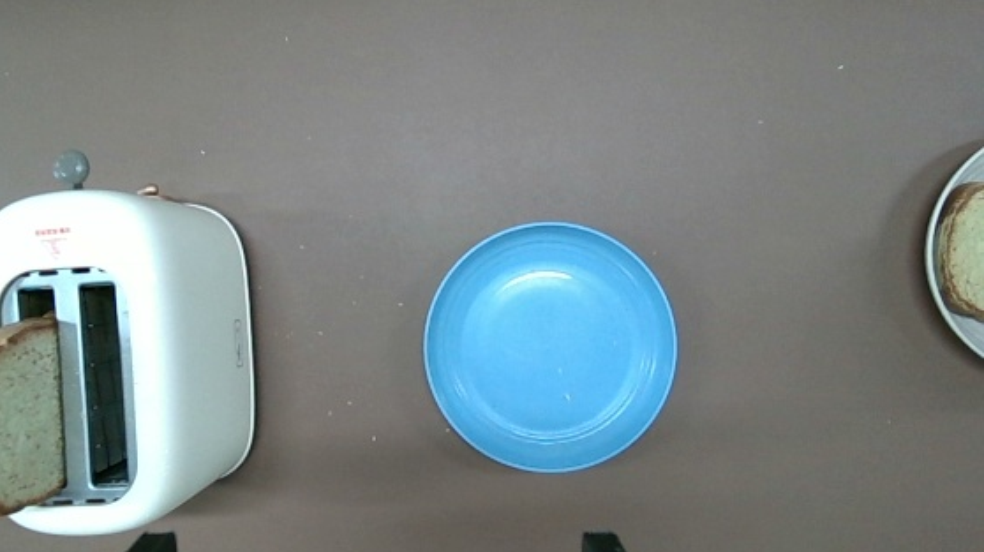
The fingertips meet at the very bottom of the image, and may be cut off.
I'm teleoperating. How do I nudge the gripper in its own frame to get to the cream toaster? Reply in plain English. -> To get to the cream toaster: 5.9 inches to the left, 0.2 inches up and 11.3 inches forward.
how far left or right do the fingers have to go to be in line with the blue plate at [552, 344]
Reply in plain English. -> It comes to 4.4 inches to the right.
